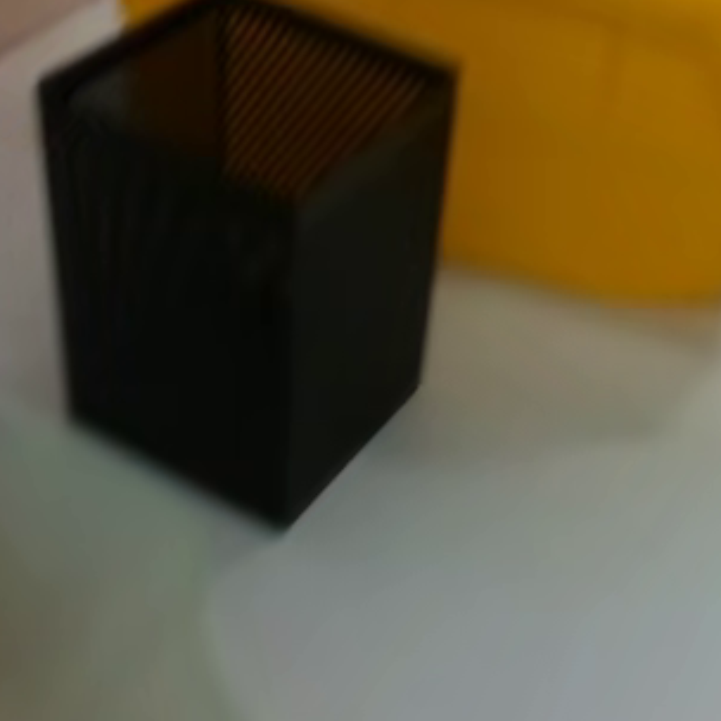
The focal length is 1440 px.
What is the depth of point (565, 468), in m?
0.40
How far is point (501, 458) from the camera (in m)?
0.40
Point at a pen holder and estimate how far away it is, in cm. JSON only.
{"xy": [245, 152], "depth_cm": 39.9}
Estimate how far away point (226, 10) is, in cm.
37.6
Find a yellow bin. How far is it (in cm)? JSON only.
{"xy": [705, 27], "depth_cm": 37.2}
